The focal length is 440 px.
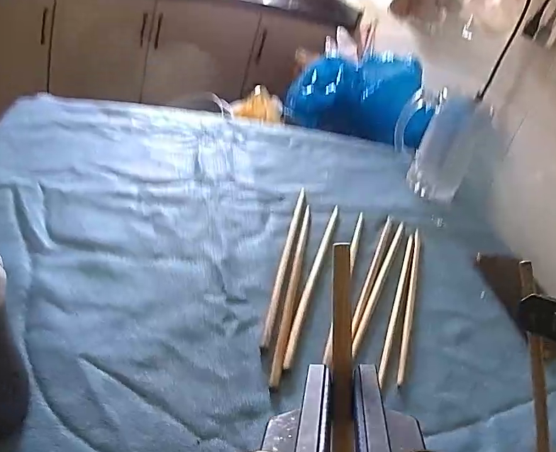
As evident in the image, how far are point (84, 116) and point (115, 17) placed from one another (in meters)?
0.99

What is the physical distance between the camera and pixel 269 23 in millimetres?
1412

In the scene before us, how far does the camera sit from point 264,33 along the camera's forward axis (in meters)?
1.43

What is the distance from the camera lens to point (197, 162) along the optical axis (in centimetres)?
51.8

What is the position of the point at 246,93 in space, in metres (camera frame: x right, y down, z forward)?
(-0.125, -0.488, 1.556)

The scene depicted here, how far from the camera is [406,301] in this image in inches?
15.92

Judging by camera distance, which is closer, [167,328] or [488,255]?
[167,328]

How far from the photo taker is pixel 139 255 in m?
0.37

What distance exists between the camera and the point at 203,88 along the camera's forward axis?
151.9 centimetres

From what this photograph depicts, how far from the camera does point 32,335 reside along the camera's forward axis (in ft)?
0.89

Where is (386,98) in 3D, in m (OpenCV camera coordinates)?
(0.205, -0.251, 0.810)

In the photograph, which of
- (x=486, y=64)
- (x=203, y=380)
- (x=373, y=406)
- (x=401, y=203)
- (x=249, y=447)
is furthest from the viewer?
(x=486, y=64)

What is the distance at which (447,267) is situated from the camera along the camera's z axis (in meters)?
0.47

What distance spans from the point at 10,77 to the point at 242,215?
142.5 centimetres

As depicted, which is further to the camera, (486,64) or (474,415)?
(486,64)

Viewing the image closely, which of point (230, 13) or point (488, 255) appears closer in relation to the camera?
point (488, 255)

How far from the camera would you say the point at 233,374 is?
29.5 cm

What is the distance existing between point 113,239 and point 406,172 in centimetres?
45.5

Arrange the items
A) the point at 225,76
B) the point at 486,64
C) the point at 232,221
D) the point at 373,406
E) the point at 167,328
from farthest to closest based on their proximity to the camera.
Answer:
the point at 225,76, the point at 486,64, the point at 232,221, the point at 167,328, the point at 373,406

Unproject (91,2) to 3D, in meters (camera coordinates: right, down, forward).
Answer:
(-0.655, -0.761, 1.250)

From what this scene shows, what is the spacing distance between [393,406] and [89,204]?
335 mm

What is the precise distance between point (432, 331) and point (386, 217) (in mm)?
182

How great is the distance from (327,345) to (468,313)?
0.17 m
